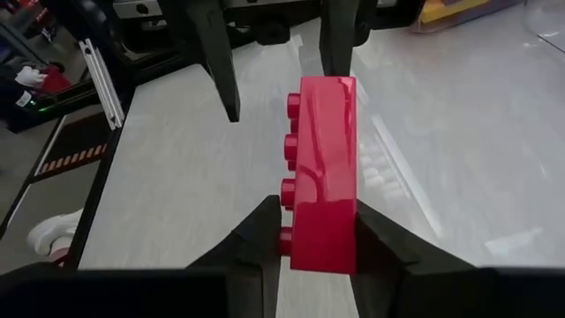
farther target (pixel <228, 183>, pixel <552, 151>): pixel <228, 183>
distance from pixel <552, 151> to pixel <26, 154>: 283.0 cm
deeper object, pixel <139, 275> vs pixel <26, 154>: pixel <26, 154>
